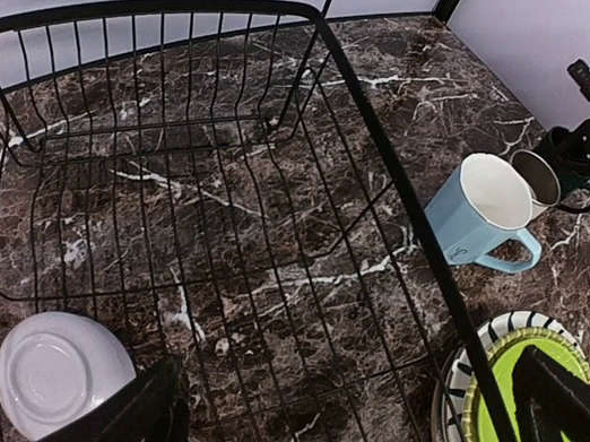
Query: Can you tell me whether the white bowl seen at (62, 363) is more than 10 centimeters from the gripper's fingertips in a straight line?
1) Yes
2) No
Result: 1
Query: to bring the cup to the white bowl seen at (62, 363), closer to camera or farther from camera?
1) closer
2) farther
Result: 1
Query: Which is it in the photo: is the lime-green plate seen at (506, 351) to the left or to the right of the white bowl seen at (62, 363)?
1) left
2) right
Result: 2
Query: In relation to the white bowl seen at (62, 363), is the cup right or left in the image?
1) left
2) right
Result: 2
